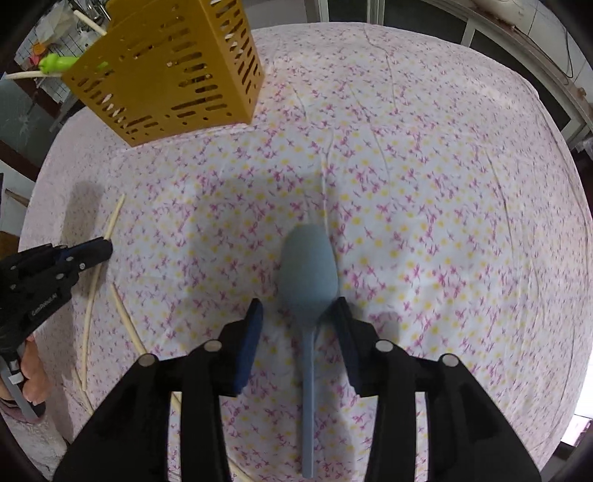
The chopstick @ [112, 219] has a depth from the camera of 16.3 cm.
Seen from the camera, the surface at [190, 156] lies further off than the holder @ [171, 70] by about 5.8 cm.
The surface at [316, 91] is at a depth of 16.4 cm.
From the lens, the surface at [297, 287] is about 12.0 cm away.
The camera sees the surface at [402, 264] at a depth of 12.2 cm.
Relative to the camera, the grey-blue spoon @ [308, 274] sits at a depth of 12.1 cm.
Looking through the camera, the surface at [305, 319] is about 11.7 cm away.
